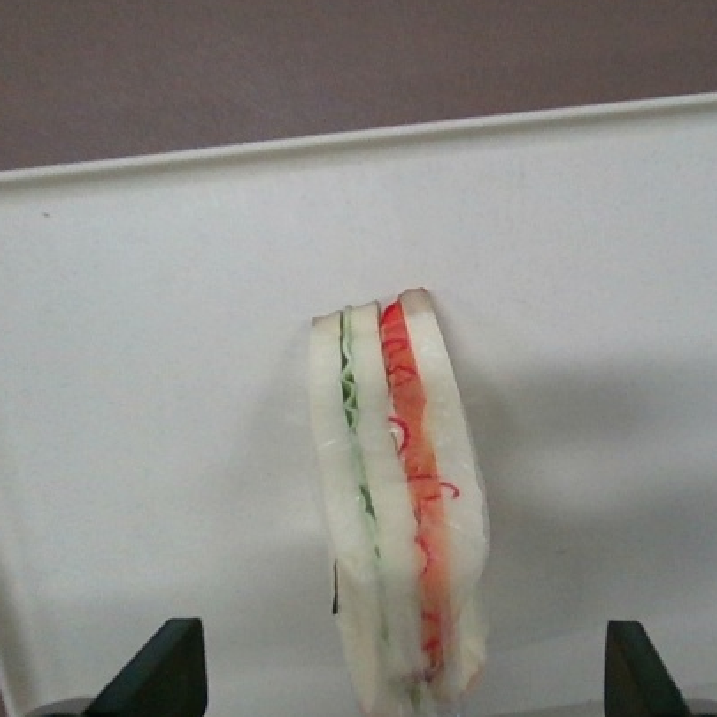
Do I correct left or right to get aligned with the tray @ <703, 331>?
right
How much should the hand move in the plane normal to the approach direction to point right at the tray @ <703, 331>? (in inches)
right by 4.4 in; up by 2.5 in
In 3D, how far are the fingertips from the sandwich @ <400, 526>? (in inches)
~2.0 in
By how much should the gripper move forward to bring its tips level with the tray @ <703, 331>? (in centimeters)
~12.6 cm
